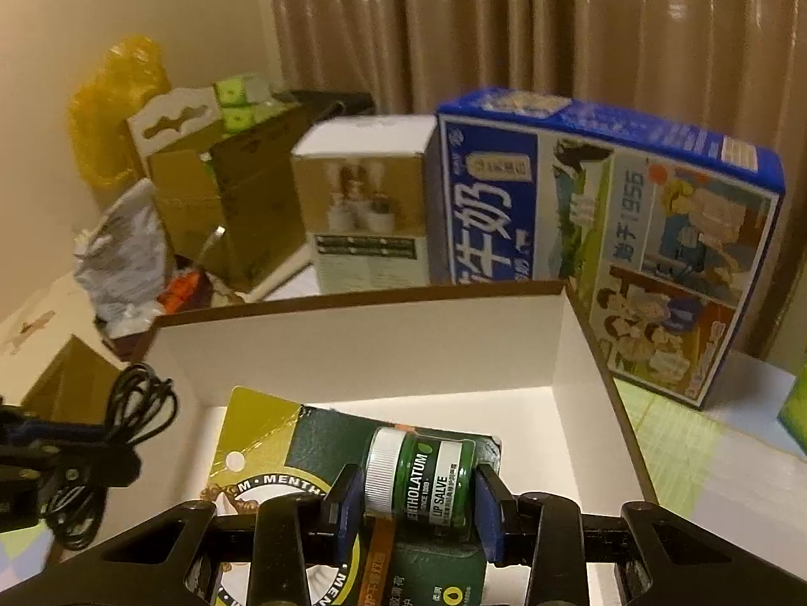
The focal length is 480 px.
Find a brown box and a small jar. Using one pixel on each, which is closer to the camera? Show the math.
Brown box: pixel (211, 180), depth: about 96.8 cm
Small jar: pixel (416, 476), depth: about 13.2 cm
Depths: 13.2 < 96.8
Closer: small jar
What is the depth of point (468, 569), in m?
0.136
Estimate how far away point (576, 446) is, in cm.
34.8
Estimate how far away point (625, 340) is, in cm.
39.3
